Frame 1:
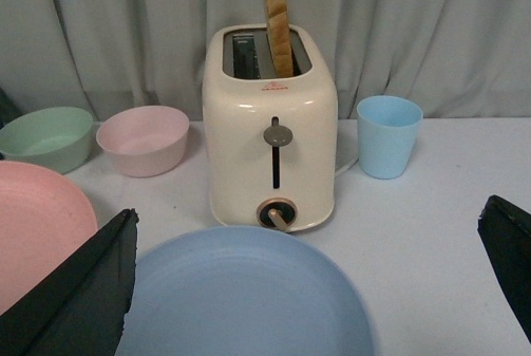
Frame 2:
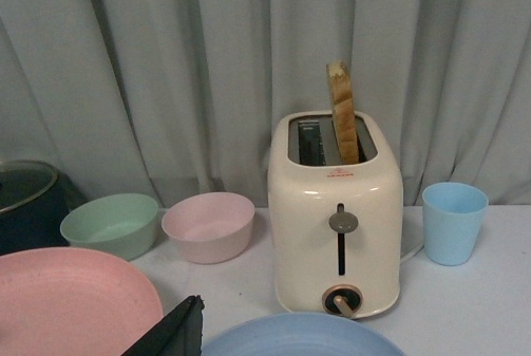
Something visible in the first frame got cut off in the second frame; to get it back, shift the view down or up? down
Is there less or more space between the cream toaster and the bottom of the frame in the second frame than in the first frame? less
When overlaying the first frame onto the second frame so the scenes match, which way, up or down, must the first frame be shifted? down
